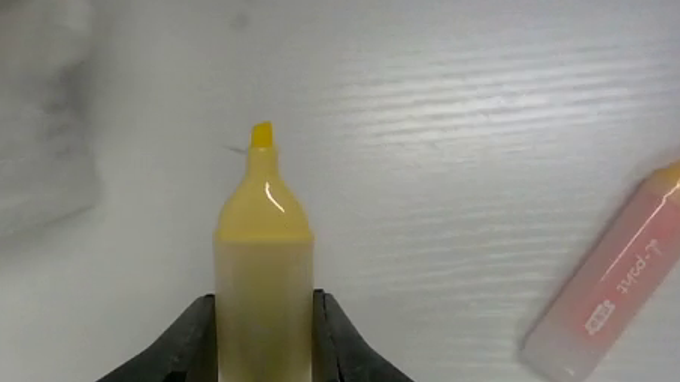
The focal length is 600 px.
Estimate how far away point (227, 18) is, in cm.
24.7
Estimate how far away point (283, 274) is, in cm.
14.2
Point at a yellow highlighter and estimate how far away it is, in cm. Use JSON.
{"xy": [261, 274], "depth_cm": 14.1}
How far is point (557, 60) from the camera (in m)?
0.225
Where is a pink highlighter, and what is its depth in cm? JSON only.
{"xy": [628, 277], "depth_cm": 21.1}
